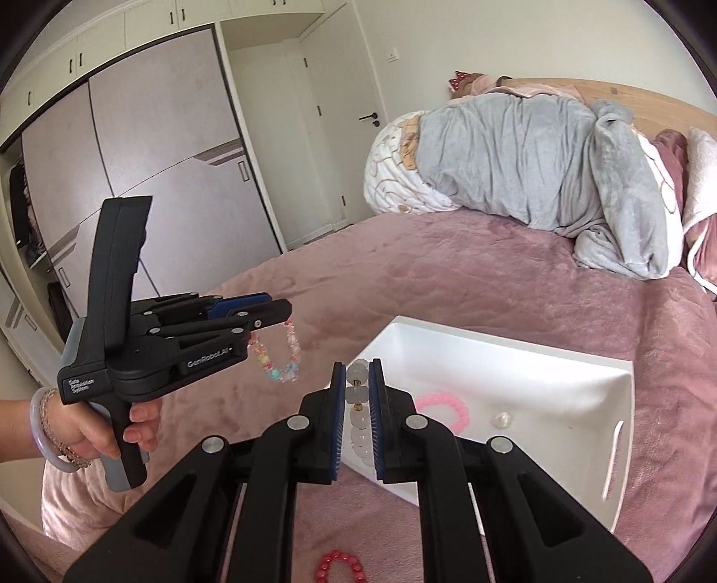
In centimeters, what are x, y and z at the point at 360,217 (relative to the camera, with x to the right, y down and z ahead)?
(2.0, -76.1, 254.2)

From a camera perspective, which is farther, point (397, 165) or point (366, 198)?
point (366, 198)

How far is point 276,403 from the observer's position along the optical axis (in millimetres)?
373

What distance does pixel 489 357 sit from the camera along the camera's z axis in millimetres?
264

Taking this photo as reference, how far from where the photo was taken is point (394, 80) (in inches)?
53.80

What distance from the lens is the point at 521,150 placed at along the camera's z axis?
1.920 ft

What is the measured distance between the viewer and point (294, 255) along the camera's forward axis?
75.7 centimetres

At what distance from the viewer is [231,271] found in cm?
170.6

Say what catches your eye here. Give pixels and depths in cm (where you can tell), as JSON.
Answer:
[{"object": "red bead bracelet", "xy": [339, 567]}, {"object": "pink bead bracelet", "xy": [444, 411]}, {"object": "white box", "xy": [578, 381], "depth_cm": 19.8}, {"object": "white bead bracelet", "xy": [359, 419]}]

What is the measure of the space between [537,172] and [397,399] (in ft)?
2.54

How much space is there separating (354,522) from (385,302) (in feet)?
1.33

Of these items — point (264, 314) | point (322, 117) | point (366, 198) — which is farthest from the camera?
point (322, 117)

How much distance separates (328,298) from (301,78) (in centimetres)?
250.0

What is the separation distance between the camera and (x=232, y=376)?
43.6cm

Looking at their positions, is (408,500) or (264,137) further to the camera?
(264,137)

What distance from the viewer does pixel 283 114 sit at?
1999 millimetres

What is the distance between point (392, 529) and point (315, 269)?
0.60 metres

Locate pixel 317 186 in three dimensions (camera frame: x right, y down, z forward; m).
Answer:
(-0.397, -1.068, 2.481)
